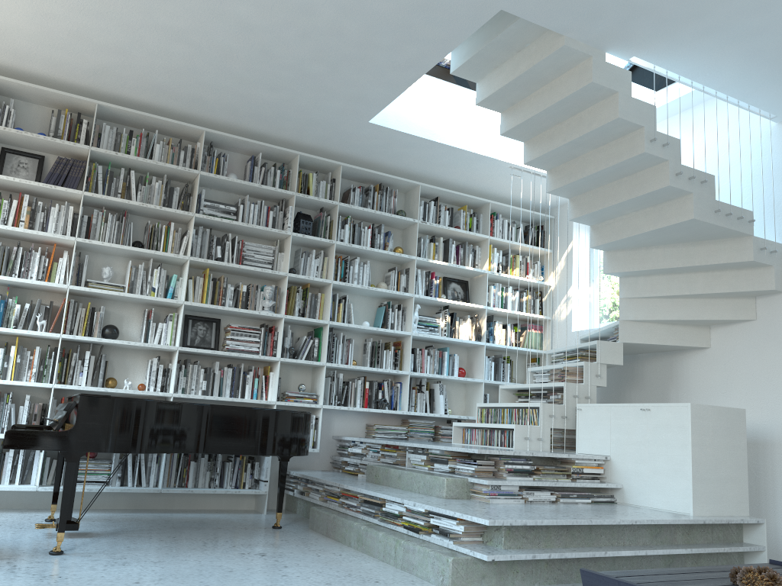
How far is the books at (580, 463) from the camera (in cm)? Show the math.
Opposite edges: (559, 462), (602, 463)
Actual size ≈ 29.6 cm
Size in the image = √((602 − 559)² + (463 − 462)²) = 43 px
Focal length ≈ 680 px
Distance = focal length × actual size / size in the image = 680 × 29.6 / 43 = 468.1 cm
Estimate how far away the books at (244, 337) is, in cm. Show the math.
Opposite edges: (225, 337), (259, 337)
Actual size ≈ 29.8 cm
Size in the image = 259 − 225 = 34 px
Distance = focal length × actual size / size in the image = 680 × 29.8 / 34 = 596.0 cm
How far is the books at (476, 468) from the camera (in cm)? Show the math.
Opposite edges: (454, 467), (495, 468)
Actual size ≈ 26.4 cm
Size in the image = √((495 − 454)² + (468 − 467)²) = 41 px
Distance = focal length × actual size / size in the image = 680 × 26.4 / 41 = 437.9 cm
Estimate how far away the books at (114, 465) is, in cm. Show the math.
Opposite edges: (117, 453), (113, 486)
Actual size ≈ 25.9 cm
Size in the image = √((117 − 113)² + (486 − 453)²) = 33 px
Distance = focal length × actual size / size in the image = 680 × 25.9 / 33 = 533.7 cm
